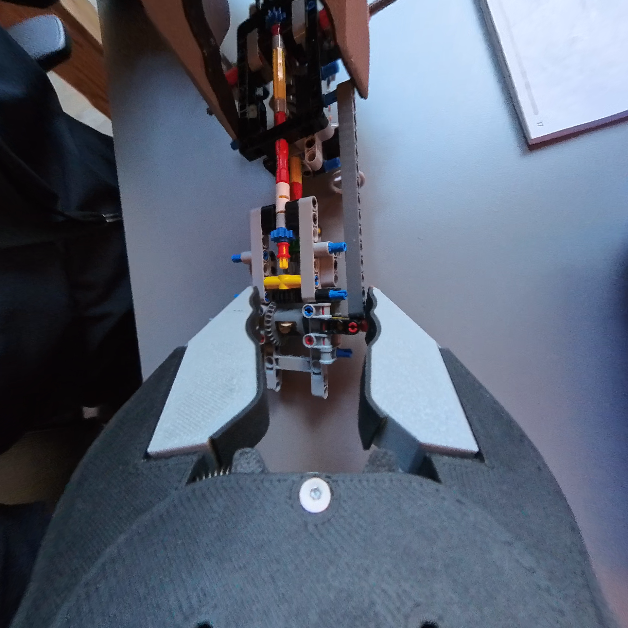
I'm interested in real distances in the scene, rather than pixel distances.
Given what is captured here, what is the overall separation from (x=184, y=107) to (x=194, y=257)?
145 mm

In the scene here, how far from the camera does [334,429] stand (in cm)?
16.8

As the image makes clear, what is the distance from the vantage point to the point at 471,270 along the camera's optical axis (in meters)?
0.15

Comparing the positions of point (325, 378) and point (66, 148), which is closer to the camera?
point (325, 378)

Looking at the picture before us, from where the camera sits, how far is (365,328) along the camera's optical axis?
5.20 inches

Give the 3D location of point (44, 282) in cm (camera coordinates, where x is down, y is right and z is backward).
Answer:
(-2.4, -20.9, -20.4)

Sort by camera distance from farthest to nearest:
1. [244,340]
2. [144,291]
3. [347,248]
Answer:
[144,291], [347,248], [244,340]

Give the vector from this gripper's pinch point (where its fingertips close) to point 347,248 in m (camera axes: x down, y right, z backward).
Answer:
(-0.020, 0.017, 0.019)

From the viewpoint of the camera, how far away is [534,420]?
138 mm

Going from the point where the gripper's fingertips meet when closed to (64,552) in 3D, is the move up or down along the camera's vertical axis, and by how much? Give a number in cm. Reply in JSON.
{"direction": "down", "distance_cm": 5.5}

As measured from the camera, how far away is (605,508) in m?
0.12

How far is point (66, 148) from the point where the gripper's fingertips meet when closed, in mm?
263

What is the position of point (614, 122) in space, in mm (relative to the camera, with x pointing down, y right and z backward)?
(-104, 163, -143)

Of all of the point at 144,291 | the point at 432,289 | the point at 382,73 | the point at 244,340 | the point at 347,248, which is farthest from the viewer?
the point at 144,291

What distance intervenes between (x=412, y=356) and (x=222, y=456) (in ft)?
0.21

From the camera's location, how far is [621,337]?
0.13m

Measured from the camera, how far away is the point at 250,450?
61 mm

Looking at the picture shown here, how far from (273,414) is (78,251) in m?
0.22

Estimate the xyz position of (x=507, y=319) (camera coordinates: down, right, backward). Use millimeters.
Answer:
(3, 108, -147)

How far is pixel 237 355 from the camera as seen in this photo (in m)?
0.09

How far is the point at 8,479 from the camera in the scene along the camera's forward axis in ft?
0.89

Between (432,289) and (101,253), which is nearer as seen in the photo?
(432,289)

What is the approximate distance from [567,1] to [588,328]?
0.626 feet

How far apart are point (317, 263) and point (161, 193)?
0.612 ft

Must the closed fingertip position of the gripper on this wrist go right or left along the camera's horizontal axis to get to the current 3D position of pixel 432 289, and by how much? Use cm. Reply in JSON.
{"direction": "right", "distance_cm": 7.2}

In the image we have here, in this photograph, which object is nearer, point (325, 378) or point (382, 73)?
point (325, 378)

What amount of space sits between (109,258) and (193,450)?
0.853ft
